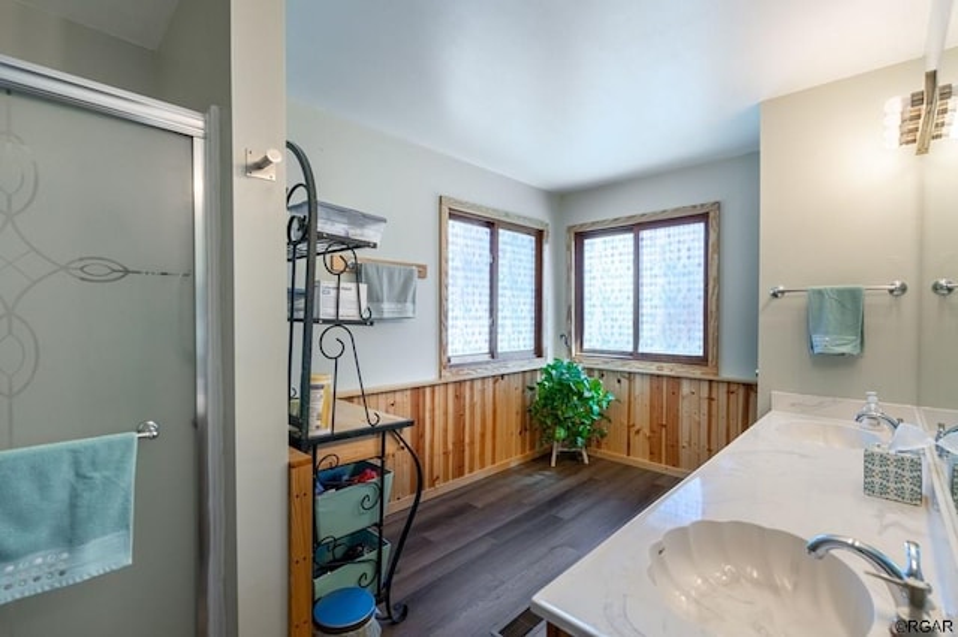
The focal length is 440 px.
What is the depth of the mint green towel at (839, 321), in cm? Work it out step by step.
Edges: (835, 286), (835, 355)
Actual size ≈ 33.4 cm
Size in the image = 355 - 286 = 69 px
Depth = focal length * actual size / size in the image = 440 * 33.4 / 69 = 213.0 cm
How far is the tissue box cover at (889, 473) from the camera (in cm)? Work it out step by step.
Edges: (862, 476), (923, 476)
Actual size ≈ 17.0 cm
Size in the image = 923 - 862 = 61 px
Depth = focal length * actual size / size in the image = 440 * 17.0 / 61 = 122.6 cm
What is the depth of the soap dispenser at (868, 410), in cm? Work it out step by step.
Edges: (869, 391), (869, 428)
Actual size ≈ 14.7 cm
Size in the image = 428 - 391 = 37 px
Depth = focal length * actual size / size in the image = 440 * 14.7 / 37 = 174.8 cm
